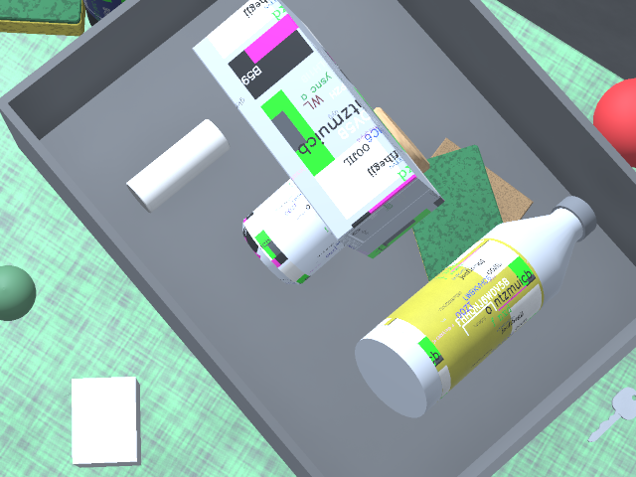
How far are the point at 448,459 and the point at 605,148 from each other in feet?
0.829

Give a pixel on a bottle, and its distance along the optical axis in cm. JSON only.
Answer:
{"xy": [470, 308], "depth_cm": 96.0}

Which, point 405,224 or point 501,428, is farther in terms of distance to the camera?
point 501,428

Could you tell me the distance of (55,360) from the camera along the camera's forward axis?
3.572 ft

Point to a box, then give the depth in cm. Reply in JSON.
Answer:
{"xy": [318, 126], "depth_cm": 93.1}

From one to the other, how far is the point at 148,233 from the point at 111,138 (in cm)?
7.7

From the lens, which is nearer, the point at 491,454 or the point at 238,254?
the point at 491,454

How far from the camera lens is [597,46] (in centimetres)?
200.3

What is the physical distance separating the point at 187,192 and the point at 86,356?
0.464 ft

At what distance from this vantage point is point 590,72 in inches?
45.54

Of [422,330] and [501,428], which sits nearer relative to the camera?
[422,330]

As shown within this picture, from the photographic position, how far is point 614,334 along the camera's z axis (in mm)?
1115

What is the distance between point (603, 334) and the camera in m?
1.114

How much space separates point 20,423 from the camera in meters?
1.078

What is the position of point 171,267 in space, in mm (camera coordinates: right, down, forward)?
(-108, 22, 1104)

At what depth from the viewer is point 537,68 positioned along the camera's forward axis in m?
1.028

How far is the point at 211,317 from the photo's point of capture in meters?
1.099

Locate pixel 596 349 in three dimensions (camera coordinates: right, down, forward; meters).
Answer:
(0.206, 0.082, 1.112)

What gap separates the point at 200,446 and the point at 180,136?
231 millimetres
